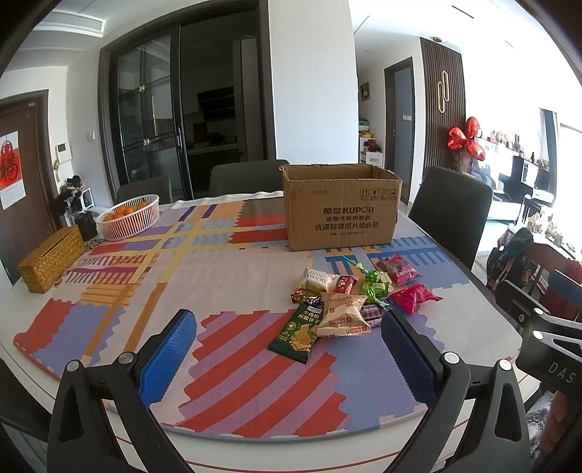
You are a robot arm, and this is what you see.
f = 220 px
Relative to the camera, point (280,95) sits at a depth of 126 centimeters.
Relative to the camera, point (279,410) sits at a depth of 19 centimeters.
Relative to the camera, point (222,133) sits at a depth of 326 centimeters.
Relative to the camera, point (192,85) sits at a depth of 271 centimeters.
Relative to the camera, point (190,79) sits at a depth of 264 centimeters.
